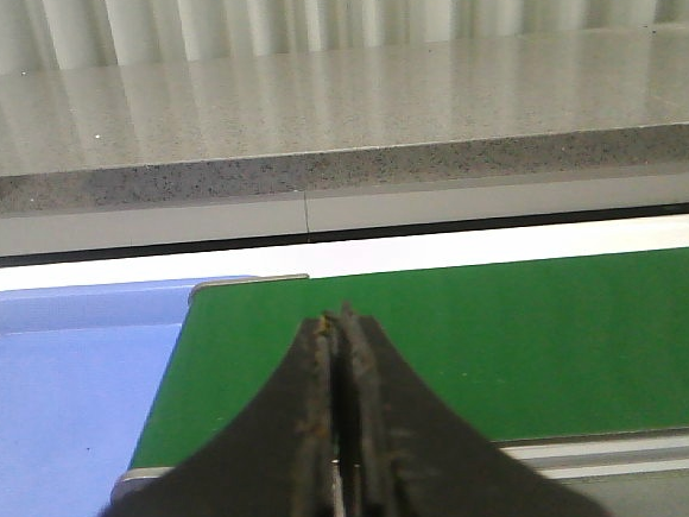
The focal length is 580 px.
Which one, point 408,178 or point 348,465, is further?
point 408,178

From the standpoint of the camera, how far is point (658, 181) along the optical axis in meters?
0.569

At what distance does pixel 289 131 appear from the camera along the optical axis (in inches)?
23.14

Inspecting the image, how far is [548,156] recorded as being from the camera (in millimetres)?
542

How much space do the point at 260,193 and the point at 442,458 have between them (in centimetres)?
49.6

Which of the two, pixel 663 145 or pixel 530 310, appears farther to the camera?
pixel 663 145

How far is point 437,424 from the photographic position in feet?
0.260

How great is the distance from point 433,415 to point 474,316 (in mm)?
258

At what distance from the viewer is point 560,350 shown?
302 millimetres

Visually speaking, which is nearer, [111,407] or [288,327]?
[288,327]

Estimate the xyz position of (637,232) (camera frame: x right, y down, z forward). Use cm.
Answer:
(25.8, -2.4, 52.2)

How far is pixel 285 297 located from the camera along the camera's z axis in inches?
14.26

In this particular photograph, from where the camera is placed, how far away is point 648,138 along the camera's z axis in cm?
53.6

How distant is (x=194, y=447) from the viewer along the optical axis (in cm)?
26.4

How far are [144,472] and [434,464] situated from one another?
21.9 centimetres

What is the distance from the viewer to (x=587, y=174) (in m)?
0.558

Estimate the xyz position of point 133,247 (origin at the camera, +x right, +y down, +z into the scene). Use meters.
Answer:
(-0.210, -0.011, 0.579)

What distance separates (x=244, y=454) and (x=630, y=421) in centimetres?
23.4

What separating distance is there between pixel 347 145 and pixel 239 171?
0.340 ft

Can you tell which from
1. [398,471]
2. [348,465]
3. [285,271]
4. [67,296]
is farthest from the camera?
[285,271]

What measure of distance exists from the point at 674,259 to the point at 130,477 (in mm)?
326

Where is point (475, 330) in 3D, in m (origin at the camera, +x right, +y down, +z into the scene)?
(0.071, 0.039, 0.321)

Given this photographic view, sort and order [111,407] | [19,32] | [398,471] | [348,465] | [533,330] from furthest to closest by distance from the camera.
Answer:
[19,32]
[111,407]
[533,330]
[348,465]
[398,471]
